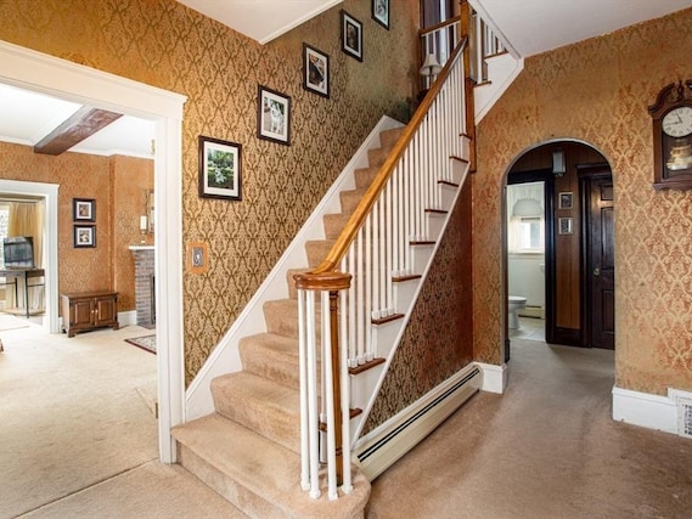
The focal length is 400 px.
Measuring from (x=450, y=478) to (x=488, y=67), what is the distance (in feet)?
10.7

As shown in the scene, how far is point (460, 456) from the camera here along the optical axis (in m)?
2.44

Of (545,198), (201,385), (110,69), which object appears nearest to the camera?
(110,69)

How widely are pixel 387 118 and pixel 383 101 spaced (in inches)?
7.3

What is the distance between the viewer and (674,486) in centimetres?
212

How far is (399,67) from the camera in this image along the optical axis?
4.49 m

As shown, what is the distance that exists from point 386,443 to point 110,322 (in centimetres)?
508

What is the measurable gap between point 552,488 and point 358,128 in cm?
312

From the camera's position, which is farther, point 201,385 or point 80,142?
point 80,142

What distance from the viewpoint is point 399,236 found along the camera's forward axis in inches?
96.9

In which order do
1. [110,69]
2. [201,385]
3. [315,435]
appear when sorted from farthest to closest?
[201,385] > [110,69] > [315,435]

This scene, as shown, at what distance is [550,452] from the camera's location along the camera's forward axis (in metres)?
2.47

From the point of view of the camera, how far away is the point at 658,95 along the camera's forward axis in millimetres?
2761

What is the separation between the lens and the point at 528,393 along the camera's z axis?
347 centimetres

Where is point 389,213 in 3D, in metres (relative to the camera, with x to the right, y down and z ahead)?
(0.25, -0.27, 2.34)

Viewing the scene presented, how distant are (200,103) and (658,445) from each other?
3.57m

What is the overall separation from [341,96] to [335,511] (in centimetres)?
318

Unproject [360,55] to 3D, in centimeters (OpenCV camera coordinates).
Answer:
(14, -199, 389)

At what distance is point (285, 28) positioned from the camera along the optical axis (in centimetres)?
257

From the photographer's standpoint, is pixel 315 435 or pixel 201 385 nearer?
pixel 315 435

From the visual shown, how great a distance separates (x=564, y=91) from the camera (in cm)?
316

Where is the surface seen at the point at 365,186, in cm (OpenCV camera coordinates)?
(17, -65, 357)

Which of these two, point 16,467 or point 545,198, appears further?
point 545,198
